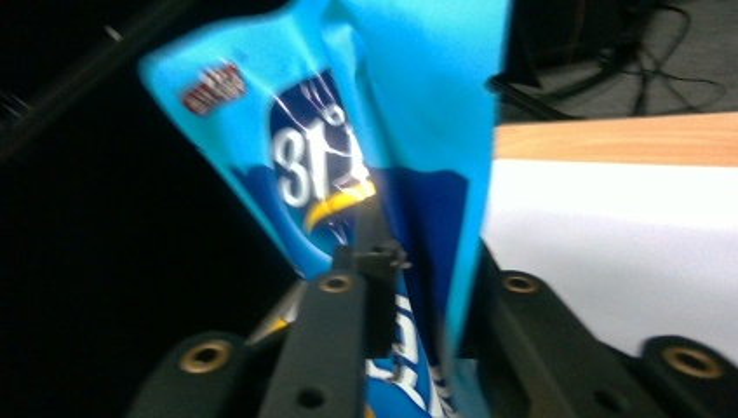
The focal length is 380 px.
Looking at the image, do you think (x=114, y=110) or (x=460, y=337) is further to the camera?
(x=114, y=110)

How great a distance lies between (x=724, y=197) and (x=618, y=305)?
9.9 cm

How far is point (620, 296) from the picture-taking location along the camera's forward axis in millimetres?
240

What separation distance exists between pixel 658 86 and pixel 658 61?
0.443 ft

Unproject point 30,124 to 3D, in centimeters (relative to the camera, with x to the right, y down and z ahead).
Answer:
(-69.1, -17.2, 76.8)

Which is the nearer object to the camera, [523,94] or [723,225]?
[723,225]

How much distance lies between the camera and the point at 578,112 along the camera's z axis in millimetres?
1325

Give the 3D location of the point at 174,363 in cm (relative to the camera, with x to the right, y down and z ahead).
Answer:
(-2.9, 2.3, 5.6)

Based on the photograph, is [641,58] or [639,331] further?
[641,58]

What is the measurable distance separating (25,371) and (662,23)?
86.40 inches

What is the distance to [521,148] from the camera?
1.371 ft

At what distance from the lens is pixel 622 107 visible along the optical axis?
4.006ft

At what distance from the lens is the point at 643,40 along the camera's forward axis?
1.37 m

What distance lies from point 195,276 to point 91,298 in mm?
237

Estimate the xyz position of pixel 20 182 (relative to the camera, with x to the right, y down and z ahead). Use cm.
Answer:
(-71.9, -5.5, 77.5)

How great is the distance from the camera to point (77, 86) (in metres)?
0.81

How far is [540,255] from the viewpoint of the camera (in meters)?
0.29

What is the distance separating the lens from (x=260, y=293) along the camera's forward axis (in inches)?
45.73

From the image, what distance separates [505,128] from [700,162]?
0.672 feet

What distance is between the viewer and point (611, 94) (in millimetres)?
1284

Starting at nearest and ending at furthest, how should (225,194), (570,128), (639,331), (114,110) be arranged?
1. (639,331)
2. (570,128)
3. (114,110)
4. (225,194)

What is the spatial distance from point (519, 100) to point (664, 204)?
1171mm

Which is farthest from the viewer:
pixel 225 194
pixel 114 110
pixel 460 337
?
pixel 225 194
